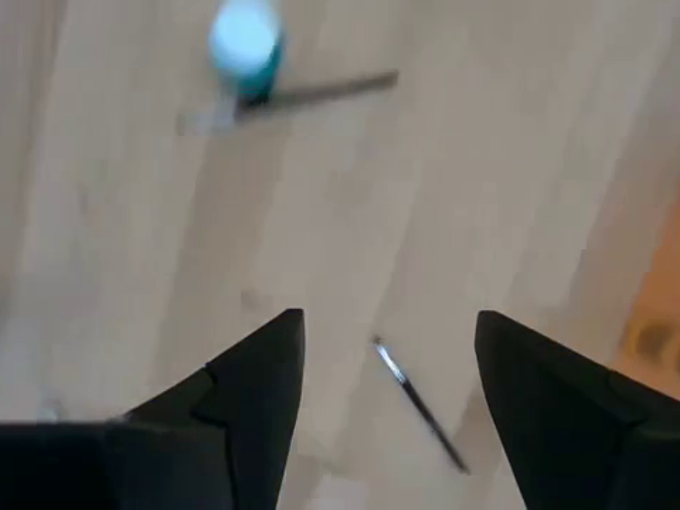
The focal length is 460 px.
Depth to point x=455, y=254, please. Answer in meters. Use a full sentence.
The estimated depth of point x=455, y=254 from the camera is 0.331m.

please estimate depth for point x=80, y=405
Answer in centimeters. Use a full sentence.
The camera sees point x=80, y=405 at a depth of 31.5cm.

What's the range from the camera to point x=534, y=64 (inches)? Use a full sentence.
The z-distance from the camera to point x=534, y=64 is 12.2in.

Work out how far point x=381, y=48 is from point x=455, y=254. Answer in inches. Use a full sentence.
Measured point to point, point x=381, y=48 and point x=455, y=254 are 5.8in apart.

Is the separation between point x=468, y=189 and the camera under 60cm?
yes

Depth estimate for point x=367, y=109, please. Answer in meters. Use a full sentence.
From the viewpoint of this photo, point x=367, y=109 is 0.301m away.

